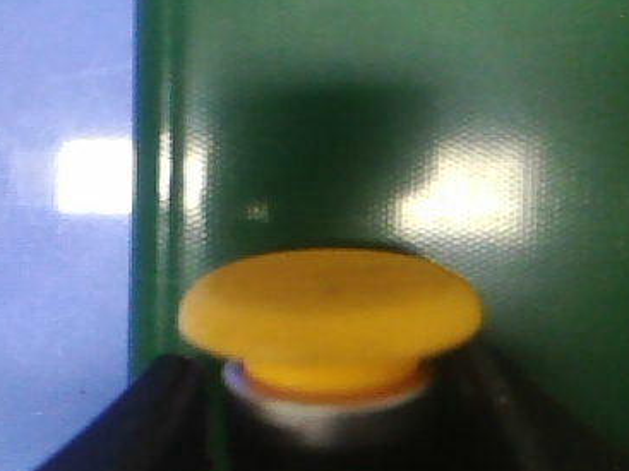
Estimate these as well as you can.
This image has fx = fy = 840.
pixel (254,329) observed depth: 4.3 inches
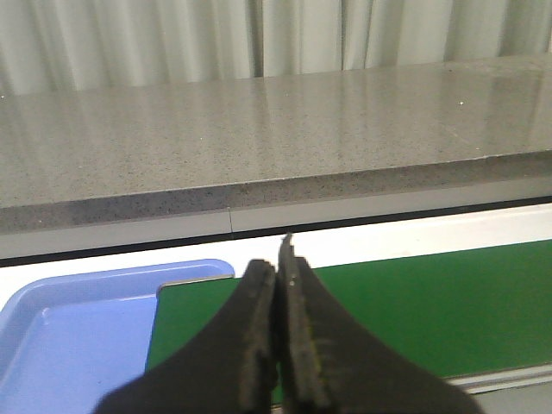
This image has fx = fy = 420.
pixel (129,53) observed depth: 45.0 inches
